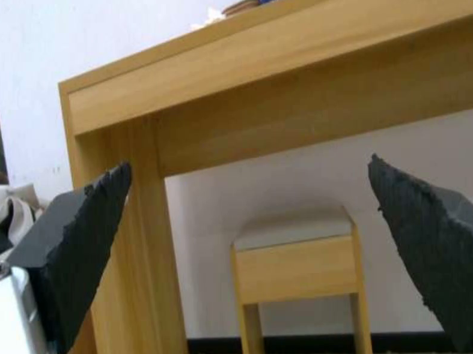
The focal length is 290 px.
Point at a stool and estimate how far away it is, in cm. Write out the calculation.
Pixel: (300, 255)
Edges: (236, 297), (363, 283)
Span in the image = √((363 − 236)² + (297 − 283)²) = 128 px
Real span ≈ 32.6 cm
Depth = focal length × real span / span in the image = 290 × 32.6 / 128 = 73.9 cm
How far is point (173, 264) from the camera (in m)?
1.048
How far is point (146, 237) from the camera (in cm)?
91.5
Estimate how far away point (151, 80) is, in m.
0.645
